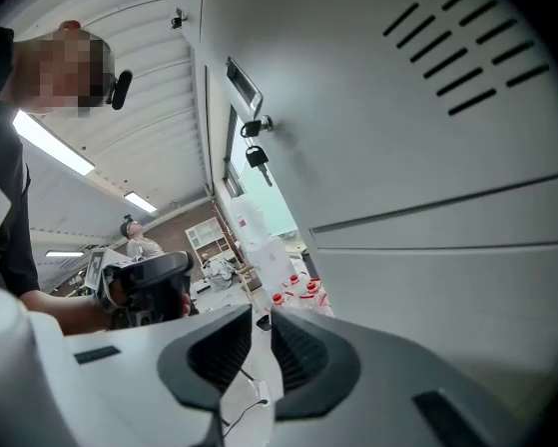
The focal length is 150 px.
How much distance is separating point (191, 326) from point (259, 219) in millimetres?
1300

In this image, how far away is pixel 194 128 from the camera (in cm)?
200.5

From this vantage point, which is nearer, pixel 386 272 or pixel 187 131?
pixel 386 272

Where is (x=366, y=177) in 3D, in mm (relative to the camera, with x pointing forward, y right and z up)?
(102, 64, 34)

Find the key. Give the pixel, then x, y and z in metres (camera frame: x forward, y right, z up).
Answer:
[258, 158], at (0.159, -0.022, 0.071)

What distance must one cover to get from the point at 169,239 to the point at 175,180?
73.55 inches

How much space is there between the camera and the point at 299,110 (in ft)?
0.40

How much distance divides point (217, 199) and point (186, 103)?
9.566 feet

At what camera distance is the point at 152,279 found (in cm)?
13.4

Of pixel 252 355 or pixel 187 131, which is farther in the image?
pixel 187 131

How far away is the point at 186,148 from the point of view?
2.31 metres

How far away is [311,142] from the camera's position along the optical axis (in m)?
0.13

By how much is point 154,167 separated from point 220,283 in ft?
9.93

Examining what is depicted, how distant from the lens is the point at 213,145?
2.30 m

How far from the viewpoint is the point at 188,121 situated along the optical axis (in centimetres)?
179.6

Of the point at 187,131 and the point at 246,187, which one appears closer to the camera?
the point at 187,131

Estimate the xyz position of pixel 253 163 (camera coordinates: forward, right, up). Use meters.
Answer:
(0.158, -0.027, 0.066)

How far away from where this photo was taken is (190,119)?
5.869 feet
